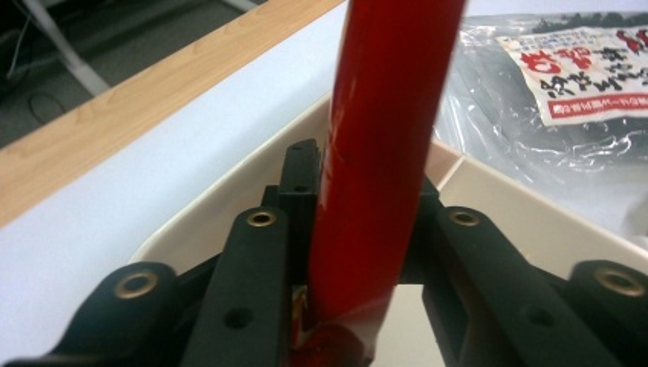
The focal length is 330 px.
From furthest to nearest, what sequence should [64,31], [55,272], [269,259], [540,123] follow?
[64,31] > [540,123] > [55,272] > [269,259]

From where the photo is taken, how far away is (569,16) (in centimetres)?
28.1

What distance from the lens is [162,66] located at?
316 mm

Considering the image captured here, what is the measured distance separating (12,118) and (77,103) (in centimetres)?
22.0

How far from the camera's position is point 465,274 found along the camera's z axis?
63 millimetres

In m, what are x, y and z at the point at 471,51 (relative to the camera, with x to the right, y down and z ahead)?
(0.114, -0.103, 0.255)

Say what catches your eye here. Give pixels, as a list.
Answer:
- red pouch (382, 153)

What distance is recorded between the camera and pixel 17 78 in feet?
4.363

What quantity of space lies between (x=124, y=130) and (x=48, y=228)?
0.099 m

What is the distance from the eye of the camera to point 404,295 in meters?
0.169

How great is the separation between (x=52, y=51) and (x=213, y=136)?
166.4 centimetres

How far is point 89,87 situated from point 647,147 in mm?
1607

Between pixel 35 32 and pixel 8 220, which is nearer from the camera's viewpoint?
pixel 8 220

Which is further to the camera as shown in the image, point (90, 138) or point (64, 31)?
point (64, 31)

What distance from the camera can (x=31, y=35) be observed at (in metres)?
1.369

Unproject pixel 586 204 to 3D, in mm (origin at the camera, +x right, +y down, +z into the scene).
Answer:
(158, 12, 199)

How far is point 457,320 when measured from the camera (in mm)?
68

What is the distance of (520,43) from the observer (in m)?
0.254
